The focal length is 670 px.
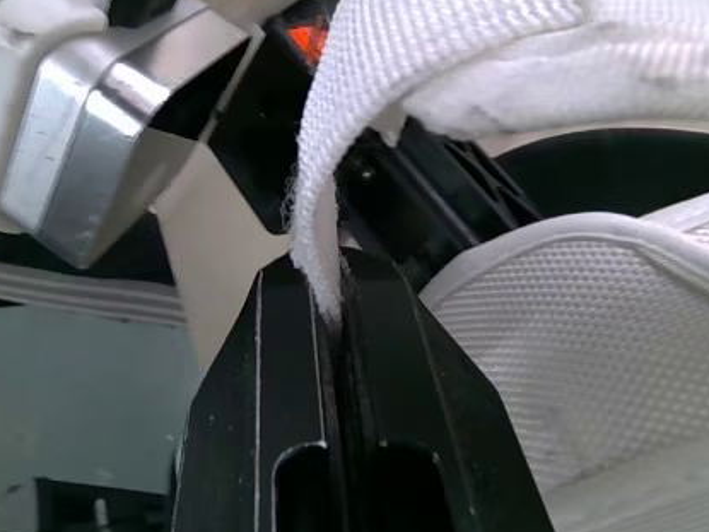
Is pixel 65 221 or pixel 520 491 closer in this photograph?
pixel 520 491

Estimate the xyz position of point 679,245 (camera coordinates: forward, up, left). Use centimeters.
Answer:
(9.4, 0.3, -4.3)

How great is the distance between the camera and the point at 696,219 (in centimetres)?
9.9

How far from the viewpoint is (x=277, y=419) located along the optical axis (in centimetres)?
6.3

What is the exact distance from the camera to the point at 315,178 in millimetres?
80

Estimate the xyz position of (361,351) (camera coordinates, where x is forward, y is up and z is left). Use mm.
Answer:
(71, -9, 0)

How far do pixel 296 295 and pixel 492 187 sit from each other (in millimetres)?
58

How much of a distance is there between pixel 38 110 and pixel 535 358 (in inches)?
3.22

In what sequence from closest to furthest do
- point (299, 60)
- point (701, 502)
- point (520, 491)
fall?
point (520, 491)
point (701, 502)
point (299, 60)

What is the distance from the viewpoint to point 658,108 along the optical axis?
0.218 feet

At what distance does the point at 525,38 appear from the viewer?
6.6 cm

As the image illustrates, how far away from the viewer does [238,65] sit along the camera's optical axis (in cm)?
12.7

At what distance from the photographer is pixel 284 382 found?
67 mm

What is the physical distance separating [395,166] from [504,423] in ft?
0.230

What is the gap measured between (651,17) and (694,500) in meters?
0.060

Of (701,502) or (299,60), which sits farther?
(299,60)

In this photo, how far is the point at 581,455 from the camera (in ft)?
0.321

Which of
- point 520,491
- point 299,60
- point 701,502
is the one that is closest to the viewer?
point 520,491

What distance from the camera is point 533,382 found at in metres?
0.098

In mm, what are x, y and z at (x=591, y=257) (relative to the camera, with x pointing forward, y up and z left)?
(98, 1, -33)

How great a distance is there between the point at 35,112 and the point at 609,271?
87mm

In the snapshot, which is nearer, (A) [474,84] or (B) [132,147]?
(A) [474,84]

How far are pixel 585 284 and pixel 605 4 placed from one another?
1.74 inches
